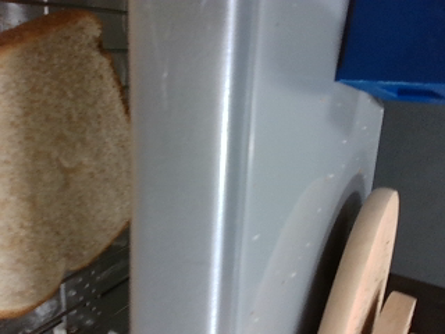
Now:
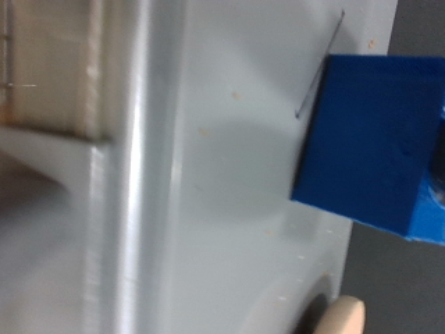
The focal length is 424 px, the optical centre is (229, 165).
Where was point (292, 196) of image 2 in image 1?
[336, 78]
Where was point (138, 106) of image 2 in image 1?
out of view
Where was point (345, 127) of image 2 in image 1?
[383, 2]
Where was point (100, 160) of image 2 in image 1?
out of view
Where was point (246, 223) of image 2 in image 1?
[305, 89]
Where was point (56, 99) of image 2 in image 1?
out of view
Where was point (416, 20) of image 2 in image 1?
out of view
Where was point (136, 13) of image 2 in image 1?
out of view
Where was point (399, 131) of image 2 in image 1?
out of view
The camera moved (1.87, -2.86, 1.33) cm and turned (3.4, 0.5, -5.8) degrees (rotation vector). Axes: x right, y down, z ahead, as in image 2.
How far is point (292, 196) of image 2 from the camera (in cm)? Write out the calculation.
In image 1: (336, 78)
Lens distortion: small
Without the rotation = (336, 78) rotated by (-3.4, -0.5, 5.8) degrees = (338, 115)
Parallax in y = 115 − 196 = -81 px
Pixels from centre = 115 − 165 = -50 px
Depth = (focal length × move down − pixels from centre × move ahead) ÷ parallax = (424 × (-2.86) − (-50) × 1.33) ÷ (-81) = (-1212.64 − (-66.5)) ÷ (-81) = -1146.14 ÷ (-81) = 14.1 cm
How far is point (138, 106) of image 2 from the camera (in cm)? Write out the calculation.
In image 1: out of view, so can't triangulate
Depth ≈ 7.4 cm
